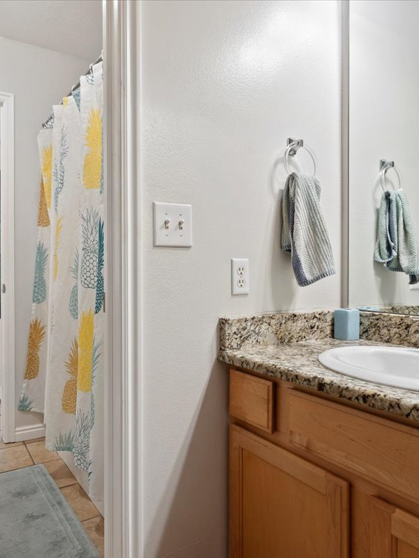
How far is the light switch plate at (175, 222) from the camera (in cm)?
114.9
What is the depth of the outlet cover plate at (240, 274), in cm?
126.2
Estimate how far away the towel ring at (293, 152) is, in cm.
137.4
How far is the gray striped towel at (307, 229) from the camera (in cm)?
132.5
